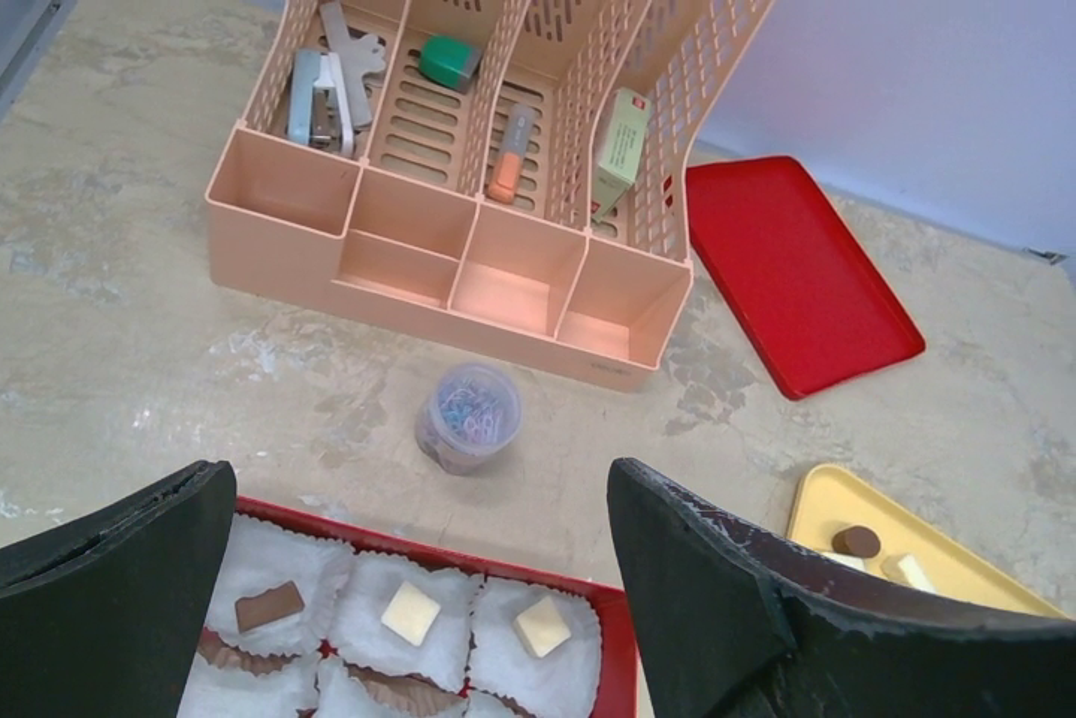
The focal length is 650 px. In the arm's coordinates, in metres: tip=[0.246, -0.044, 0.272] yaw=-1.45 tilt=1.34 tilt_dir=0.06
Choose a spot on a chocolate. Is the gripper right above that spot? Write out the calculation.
Chocolate: at (268, 606)
Going straight down, the gripper lands at: (317, 615)
Offset right in the picture ≈ -0.027 m
Offset up in the picture ≈ 0.003 m
Picture right, in the arm's axes = (cos(yaw), sin(yaw)) = (cos(-1.45), sin(-1.45)) = (0.121, -0.993)
Picture up, in the arm's axes = (-sin(yaw), cos(yaw)) = (0.993, 0.121)
Move = offset right × picture right + offset up × picture up = -0.027 × (0.121, -0.993) + 0.003 × (0.993, 0.121) = (0.000, 0.027) m
Goal = tip + move = (0.246, -0.044) + (0.000, 0.027) = (0.246, -0.017) m
Distance to move = √(0.000² + 0.027²) = 0.027 m
Lined up (within 0.02 m)? 0.027 ≥ 0.02, so no
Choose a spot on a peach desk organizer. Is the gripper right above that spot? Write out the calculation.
Peach desk organizer: at (369, 238)
Going straight down, the gripper lands at: (317, 615)
Offset right in the picture ≈ 0.008 m
Offset up in the picture ≈ 0.229 m
Picture right, in the arm's axes = (cos(yaw), sin(yaw)) = (cos(-1.45), sin(-1.45)) = (0.121, -0.993)
Picture up, in the arm's axes = (-sin(yaw), cos(yaw)) = (0.993, 0.121)
Move = offset right × picture right + offset up × picture up = 0.008 × (0.121, -0.993) + 0.229 × (0.993, 0.121) = (0.228, 0.020) m
Goal = tip + move = (0.246, -0.044) + (0.228, 0.020) = (0.474, -0.024) m
Distance to move = √(0.228² + 0.020²) = 0.229 m
Lined up (within 0.02 m)? 0.229 ≥ 0.02, so no
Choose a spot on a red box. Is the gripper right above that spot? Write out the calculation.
Red box: at (365, 539)
Going straight down, the gripper lands at: (317, 615)
Offset right in the picture ≈ 0.021 m
Offset up in the picture ≈ 0.039 m
Picture right, in the arm's axes = (cos(yaw), sin(yaw)) = (cos(-1.45), sin(-1.45)) = (0.121, -0.993)
Picture up, in the arm's axes = (-sin(yaw), cos(yaw)) = (0.993, 0.121)
Move = offset right × picture right + offset up × picture up = 0.021 × (0.121, -0.993) + 0.039 × (0.993, 0.121) = (0.041, -0.016) m
Goal = tip + move = (0.246, -0.044) + (0.041, -0.016) = (0.287, -0.060) m
Distance to move = √(0.041² + (-0.016)²) = 0.044 m
Lined up (within 0.02 m)? 0.044 ≥ 0.02, so no
